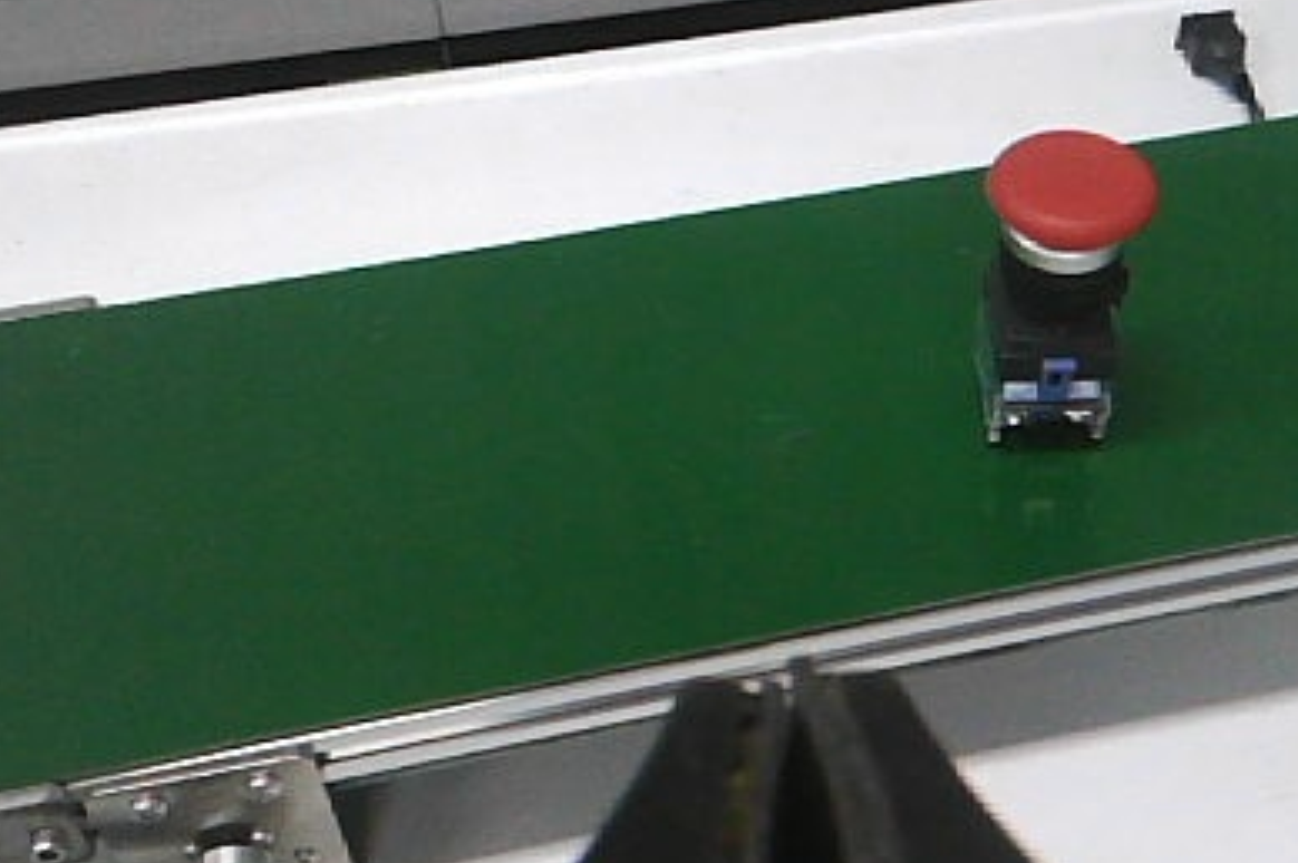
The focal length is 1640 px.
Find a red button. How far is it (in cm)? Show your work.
Pixel: (1068, 188)
Opposite edges: (988, 190), (1159, 190)
Apparent size = 1159 - 988 = 171 px
Real size: about 3.7 cm
Depth = focal length * real size / apparent size = 1640 * 3.7 / 171 = 35.5 cm
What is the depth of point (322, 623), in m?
0.383
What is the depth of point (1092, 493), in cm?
40.2
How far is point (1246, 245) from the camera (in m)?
0.458
